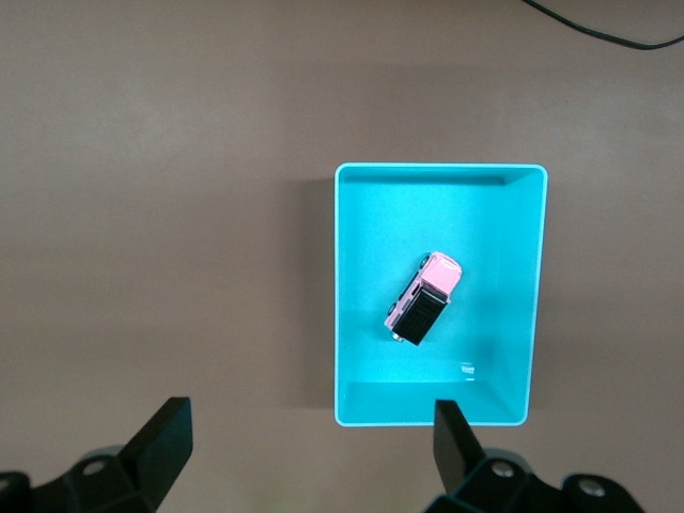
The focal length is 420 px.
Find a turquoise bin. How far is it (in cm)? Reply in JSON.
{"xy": [473, 213], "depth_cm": 57.4}
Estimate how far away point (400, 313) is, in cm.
55.5
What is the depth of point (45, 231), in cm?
57.4
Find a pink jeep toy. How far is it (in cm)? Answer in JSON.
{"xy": [412, 315], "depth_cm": 54.6}
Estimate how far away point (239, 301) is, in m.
0.591
